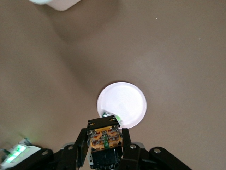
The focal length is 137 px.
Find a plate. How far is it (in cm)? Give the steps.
Location: (125, 100)
Edge pixels: (101, 92), (144, 115)
Size in pixels = sqrt((144 - 101)**2 + (115 - 92)**2) = 49 px
Actual size ~ 18.7 cm
Distance = focal length * actual size / size in pixels = 137 * 18.7 / 49 = 52.3 cm
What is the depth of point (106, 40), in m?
0.500
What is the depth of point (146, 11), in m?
0.476
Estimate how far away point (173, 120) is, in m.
0.530
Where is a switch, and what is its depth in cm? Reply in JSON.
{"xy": [105, 137], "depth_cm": 14.2}
